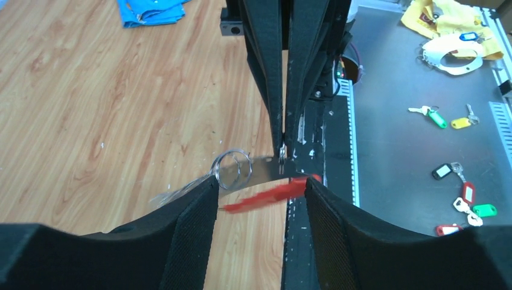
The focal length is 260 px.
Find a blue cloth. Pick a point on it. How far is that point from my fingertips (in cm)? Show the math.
Where the fingertips would meet: pixel (259, 180), depth ≈ 14.9 cm
Blue cloth: pixel (159, 14), depth ≈ 63.0 cm
Ahead = object depth - fingertip depth = 63.0 - 14.9 = 48.1 cm
Right of the fingertips ≈ -24.7 cm
Down from the fingertips ≈ -34.2 cm
Distance = √(ahead² + right² + down²) = √(48.1² + (-24.7)² + (-34.2)²) = 64.0 cm
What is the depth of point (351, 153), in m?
0.520
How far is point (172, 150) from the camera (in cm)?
49.0
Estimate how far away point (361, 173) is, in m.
0.503
